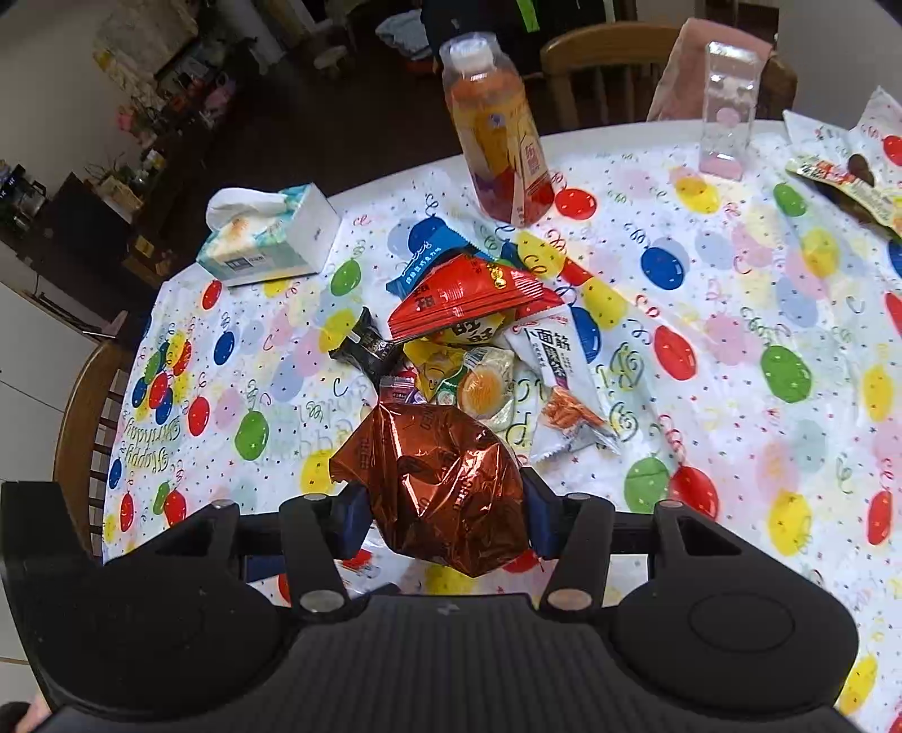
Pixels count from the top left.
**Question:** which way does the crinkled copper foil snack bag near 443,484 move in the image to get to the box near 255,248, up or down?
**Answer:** up

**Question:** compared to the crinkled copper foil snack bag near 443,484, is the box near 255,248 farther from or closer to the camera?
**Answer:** farther

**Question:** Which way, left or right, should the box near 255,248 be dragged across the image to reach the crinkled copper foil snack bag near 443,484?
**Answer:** right

